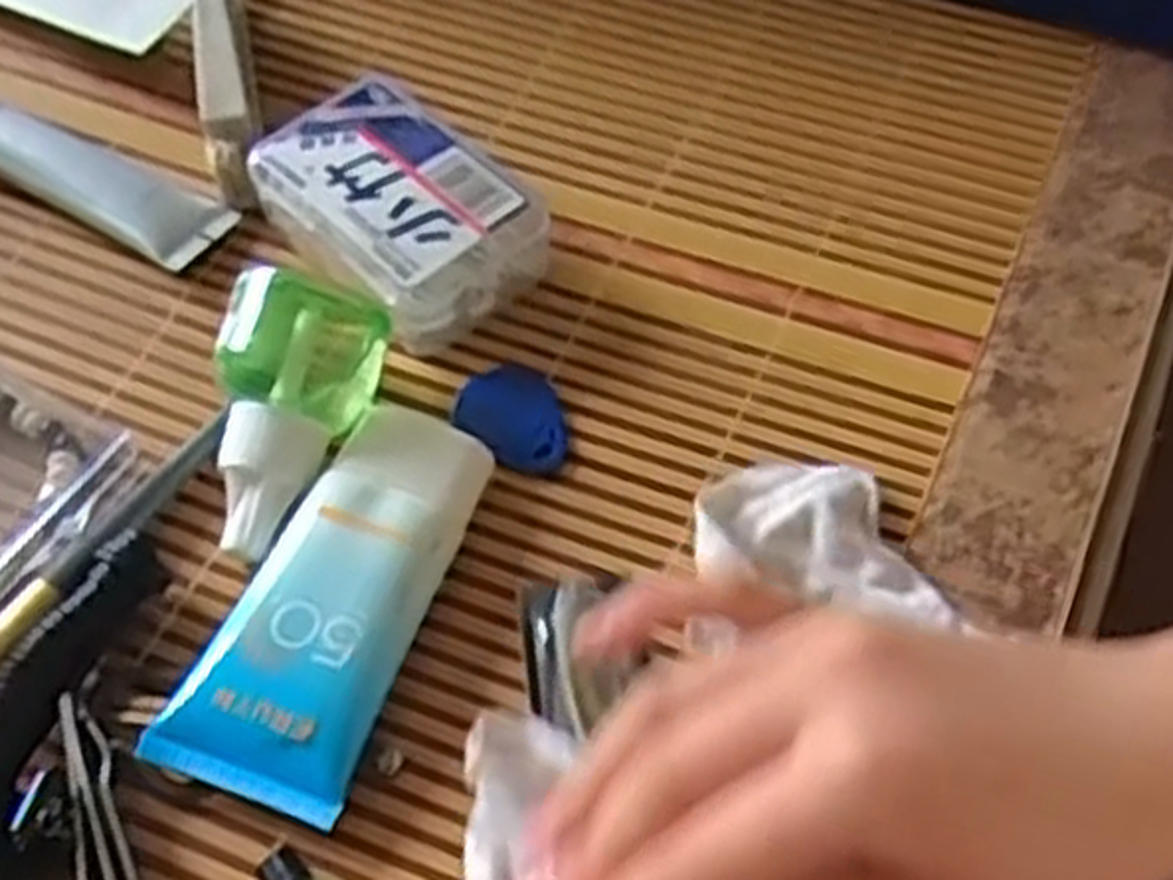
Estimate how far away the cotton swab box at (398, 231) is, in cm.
43.5
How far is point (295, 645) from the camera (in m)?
0.35
